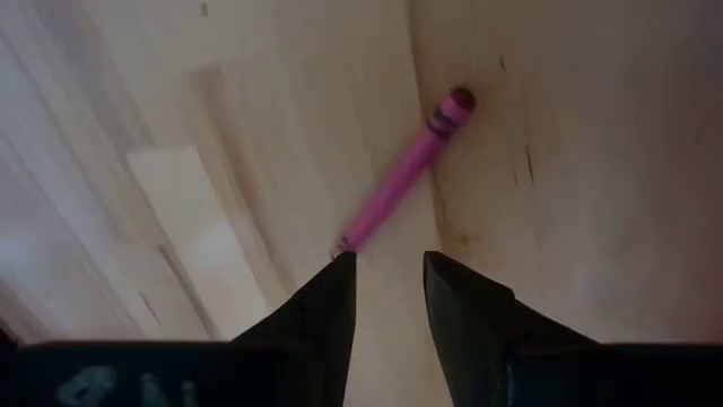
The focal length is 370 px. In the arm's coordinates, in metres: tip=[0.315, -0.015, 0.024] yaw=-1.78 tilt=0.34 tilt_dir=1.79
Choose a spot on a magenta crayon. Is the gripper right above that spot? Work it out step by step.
Magenta crayon: at (401, 182)
Spot straight below the gripper: (417, 220)
Offset right in the picture ~ -0.006 m
Offset up in the picture ~ 0.017 m
Picture right, in the arm's axes = (cos(yaw), sin(yaw)) = (cos(-1.78), sin(-1.78)) = (-0.208, -0.978)
Picture up, in the arm's axes = (-sin(yaw), cos(yaw)) = (0.978, -0.208)
Move = offset right * picture right + offset up * picture up = -0.006 * (-0.208, -0.978) + 0.017 * (0.978, -0.208) = (0.018, 0.002) m
New position = tip + move = (0.315, -0.015) + (0.018, 0.002) = (0.333, -0.013) m
Length of the move = sqrt(0.018**2 + 0.002**2) = 0.018 m
Lined up (within 0.02 m)? 0.018 < 0.02, so yes
